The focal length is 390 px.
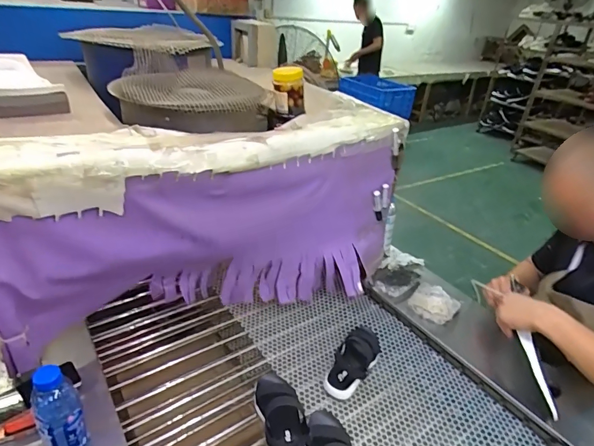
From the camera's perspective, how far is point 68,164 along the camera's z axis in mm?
666

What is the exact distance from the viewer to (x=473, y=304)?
1.146 meters

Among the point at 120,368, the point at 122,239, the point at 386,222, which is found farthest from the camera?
the point at 386,222

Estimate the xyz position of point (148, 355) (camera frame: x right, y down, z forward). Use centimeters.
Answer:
(-42.4, 37.7, 111.6)

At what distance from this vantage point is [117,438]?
811mm

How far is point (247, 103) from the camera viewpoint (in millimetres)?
964

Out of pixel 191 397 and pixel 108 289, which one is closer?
pixel 108 289

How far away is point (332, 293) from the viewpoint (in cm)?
118.2

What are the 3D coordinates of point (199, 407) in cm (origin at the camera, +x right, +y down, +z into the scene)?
(-25.0, 47.3, 100.5)

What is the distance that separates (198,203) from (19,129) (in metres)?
0.461

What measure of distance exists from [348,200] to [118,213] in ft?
1.894

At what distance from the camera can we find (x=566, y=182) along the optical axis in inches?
35.69

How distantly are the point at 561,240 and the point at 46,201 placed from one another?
1.331m

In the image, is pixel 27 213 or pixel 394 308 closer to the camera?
pixel 27 213

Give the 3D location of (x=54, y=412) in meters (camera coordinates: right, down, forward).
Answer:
(-0.407, 0.318, 0.658)

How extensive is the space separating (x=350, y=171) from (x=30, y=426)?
0.871 meters

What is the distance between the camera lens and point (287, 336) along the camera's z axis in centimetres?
106.6

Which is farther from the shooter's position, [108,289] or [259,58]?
[259,58]

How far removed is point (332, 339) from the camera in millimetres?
1067

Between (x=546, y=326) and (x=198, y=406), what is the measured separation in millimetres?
841

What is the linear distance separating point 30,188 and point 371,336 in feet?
2.686

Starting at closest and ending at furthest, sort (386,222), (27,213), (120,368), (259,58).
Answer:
(27,213)
(120,368)
(386,222)
(259,58)

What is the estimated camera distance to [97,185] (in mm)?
685
